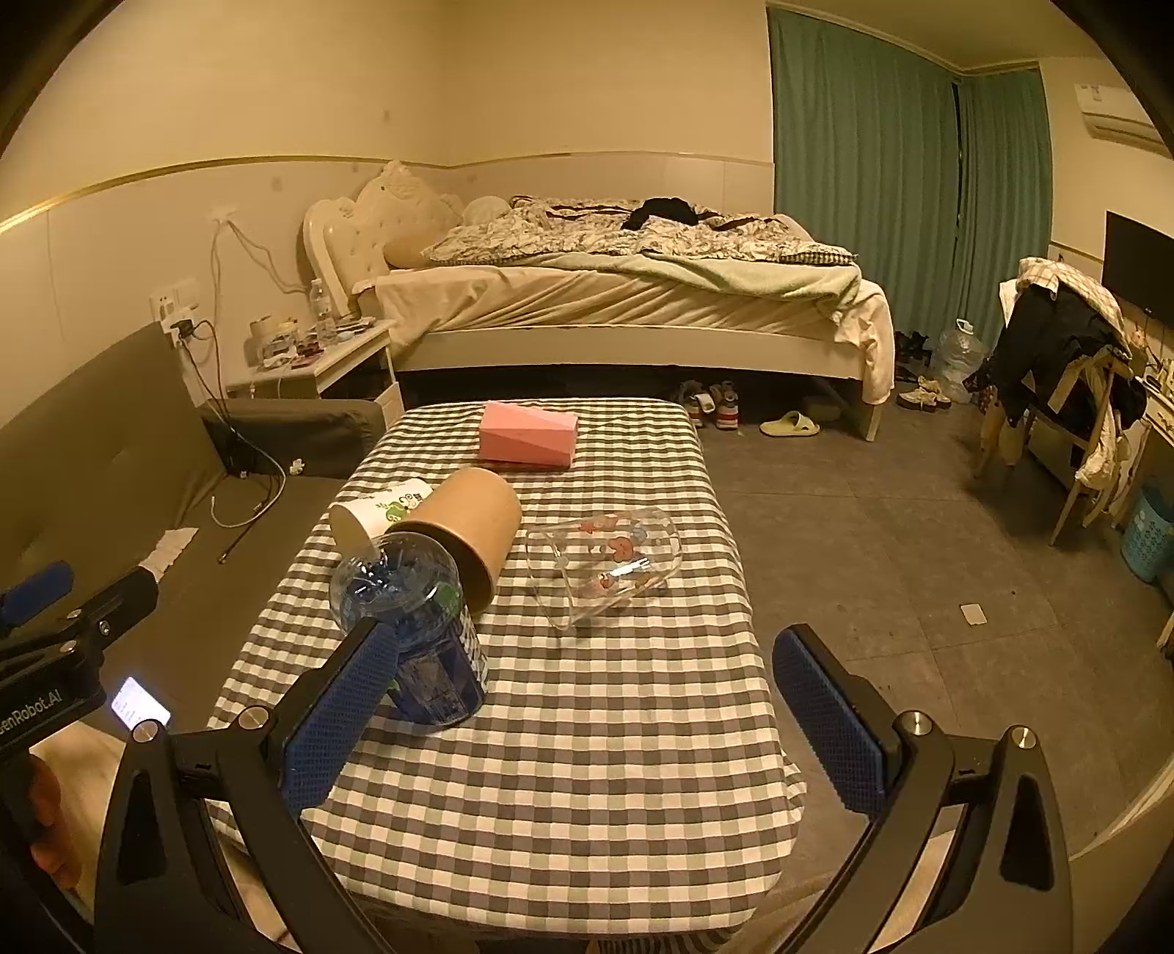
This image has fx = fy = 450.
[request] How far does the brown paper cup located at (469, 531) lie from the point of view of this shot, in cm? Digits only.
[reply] 28.6
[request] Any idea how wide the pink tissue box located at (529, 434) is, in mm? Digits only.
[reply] 64
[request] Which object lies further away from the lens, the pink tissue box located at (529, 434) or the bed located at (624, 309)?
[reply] bed
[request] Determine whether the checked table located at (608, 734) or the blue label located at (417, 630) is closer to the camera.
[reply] blue label
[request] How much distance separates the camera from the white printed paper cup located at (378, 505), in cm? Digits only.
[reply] 32.7
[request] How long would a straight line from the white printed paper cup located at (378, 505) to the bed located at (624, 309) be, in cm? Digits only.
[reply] 125.5
